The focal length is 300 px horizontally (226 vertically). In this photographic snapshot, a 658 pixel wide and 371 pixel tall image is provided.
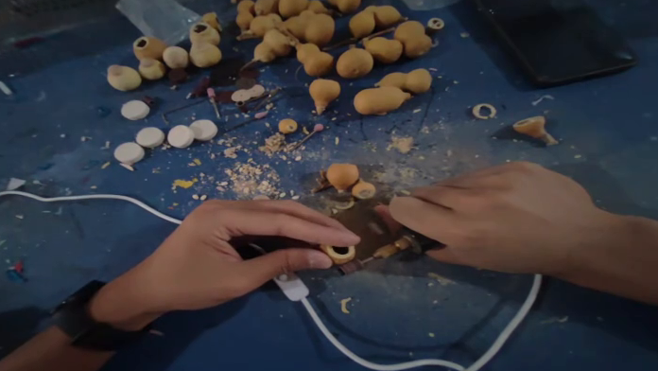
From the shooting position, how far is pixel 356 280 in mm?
211

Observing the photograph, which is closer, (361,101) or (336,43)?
(361,101)

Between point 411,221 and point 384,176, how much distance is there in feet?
0.253

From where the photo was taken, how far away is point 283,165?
0.840 feet

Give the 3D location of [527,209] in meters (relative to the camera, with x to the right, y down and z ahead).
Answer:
(0.099, 0.017, 0.164)

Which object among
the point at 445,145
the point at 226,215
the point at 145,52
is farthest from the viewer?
the point at 145,52

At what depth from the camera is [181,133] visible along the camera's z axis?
0.862 ft

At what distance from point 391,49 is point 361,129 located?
0.101 m

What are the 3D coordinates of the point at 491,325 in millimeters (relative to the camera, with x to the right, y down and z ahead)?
(105, 120, 198)

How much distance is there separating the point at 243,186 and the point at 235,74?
16.1 cm

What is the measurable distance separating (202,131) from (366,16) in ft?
0.692

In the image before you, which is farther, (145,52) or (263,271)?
(145,52)

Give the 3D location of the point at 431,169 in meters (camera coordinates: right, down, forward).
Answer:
(0.080, -0.016, 0.252)

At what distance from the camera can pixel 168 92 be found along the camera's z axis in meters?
0.299

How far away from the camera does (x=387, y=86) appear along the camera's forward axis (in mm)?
267

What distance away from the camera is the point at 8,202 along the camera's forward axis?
248mm

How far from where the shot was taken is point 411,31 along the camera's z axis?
0.982ft

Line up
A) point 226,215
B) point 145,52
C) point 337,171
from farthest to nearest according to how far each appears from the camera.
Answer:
1. point 145,52
2. point 337,171
3. point 226,215

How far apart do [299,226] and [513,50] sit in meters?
0.288

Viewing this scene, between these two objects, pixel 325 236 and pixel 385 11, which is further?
pixel 385 11

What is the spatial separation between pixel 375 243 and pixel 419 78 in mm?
184

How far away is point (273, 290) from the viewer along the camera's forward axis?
0.208 metres

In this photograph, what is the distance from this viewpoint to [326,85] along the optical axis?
27.0 cm
